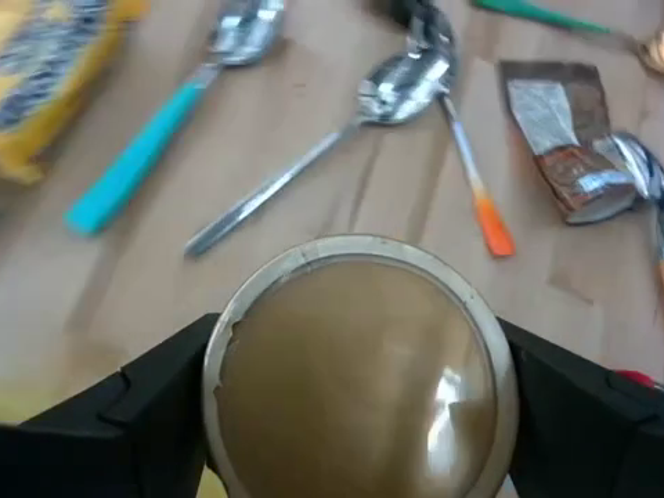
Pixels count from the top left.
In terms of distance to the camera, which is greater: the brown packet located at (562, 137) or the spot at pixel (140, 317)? the brown packet located at (562, 137)
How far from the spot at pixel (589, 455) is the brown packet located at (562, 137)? 28.9 cm
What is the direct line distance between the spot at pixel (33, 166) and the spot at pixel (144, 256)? 7.3 cm
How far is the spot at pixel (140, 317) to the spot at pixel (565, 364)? 22.1 cm
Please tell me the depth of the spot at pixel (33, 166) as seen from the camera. 22.6 cm
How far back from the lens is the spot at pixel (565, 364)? 7.9 cm
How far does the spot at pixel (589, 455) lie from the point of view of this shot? 6.8 cm
